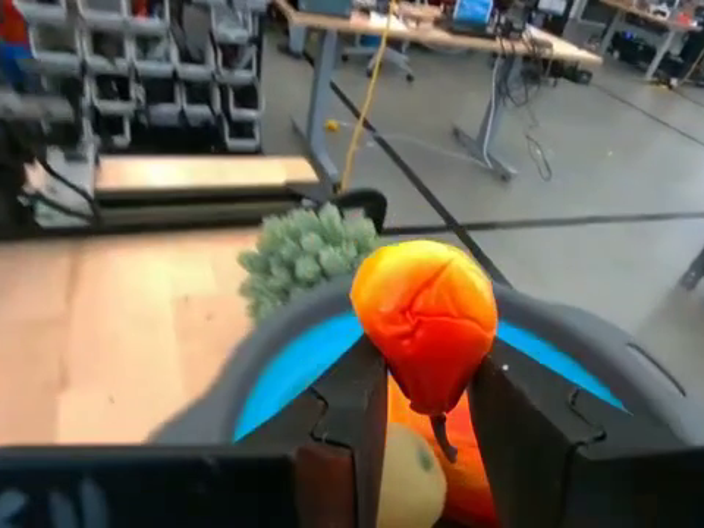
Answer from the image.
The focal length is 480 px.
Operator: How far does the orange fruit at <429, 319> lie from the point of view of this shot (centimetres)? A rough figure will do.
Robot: Roughly 9cm from the viewpoint.
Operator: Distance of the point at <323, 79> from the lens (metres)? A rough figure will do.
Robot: Close to 2.56m.
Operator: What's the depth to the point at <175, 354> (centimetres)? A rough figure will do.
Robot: The depth is 45cm.
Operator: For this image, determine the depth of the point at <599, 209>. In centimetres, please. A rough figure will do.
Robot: Around 293cm.
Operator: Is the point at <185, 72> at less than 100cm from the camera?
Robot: no
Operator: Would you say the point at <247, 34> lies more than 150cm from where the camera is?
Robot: yes
